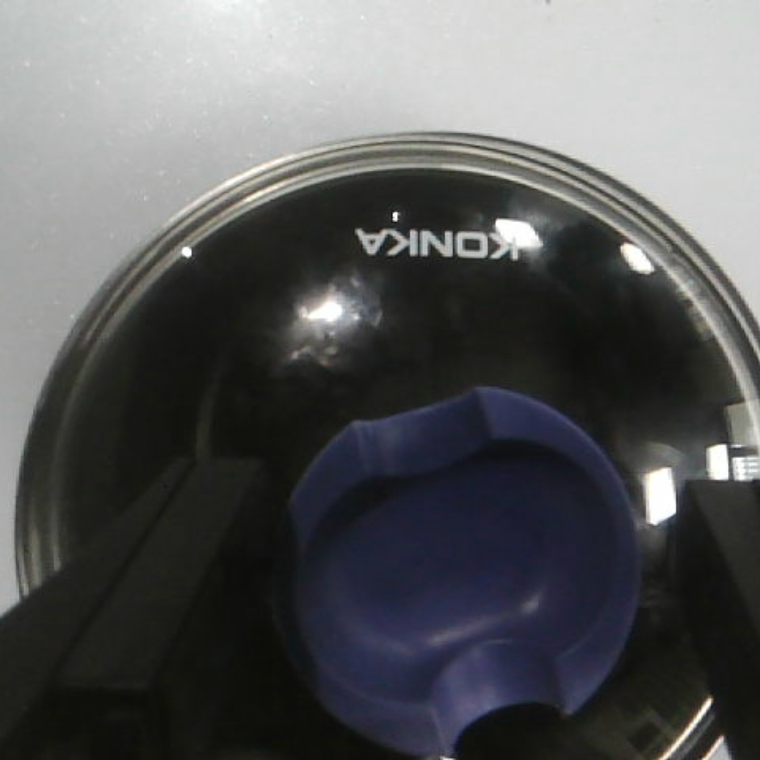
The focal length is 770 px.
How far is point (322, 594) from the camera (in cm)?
12.6
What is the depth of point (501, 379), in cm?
16.7
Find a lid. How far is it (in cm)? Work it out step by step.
Position in the image: (374, 277)
Edge pixels: (50, 377), (744, 310)
Size in the image = √((744 - 50)² + (377 - 310)²) = 697 px
Actual size ≈ 15.6 cm
Distance = focal length · actual size / size in the image = 770 · 15.6 / 697 = 17.2 cm
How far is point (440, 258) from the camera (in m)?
0.167
